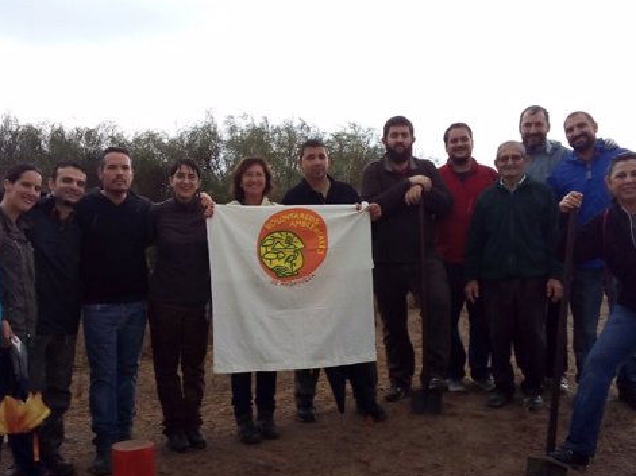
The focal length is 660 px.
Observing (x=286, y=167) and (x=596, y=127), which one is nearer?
(x=596, y=127)

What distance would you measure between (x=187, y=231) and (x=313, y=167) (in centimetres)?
128

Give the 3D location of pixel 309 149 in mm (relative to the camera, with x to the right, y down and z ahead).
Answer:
(-74, -770, 5814)

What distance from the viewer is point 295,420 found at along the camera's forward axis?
622 cm

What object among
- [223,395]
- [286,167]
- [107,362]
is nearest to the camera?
[107,362]

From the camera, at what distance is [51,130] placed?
14.8 m

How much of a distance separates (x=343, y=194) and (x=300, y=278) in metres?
0.87

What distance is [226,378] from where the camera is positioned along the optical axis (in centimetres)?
847

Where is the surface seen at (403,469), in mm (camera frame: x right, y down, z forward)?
(636, 1741, 4937)

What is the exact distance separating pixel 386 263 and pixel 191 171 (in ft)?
6.60

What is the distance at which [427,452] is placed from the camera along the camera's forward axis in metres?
5.22

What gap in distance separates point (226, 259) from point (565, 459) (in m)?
2.96

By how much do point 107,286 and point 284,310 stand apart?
1.58 m

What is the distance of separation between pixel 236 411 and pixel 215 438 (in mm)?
357

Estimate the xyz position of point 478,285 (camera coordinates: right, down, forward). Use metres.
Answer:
(1.47, 0.44, 6.15)

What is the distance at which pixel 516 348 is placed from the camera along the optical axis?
611 cm

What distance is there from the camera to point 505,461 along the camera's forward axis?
5.06m

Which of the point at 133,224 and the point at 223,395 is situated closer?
the point at 133,224

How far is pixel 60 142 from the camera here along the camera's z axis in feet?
47.7

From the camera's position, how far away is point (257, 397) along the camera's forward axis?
575 centimetres

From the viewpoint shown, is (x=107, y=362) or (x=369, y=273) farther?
(x=369, y=273)

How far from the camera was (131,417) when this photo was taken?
507 cm

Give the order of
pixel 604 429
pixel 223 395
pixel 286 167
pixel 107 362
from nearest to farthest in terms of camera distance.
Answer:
pixel 107 362
pixel 604 429
pixel 223 395
pixel 286 167
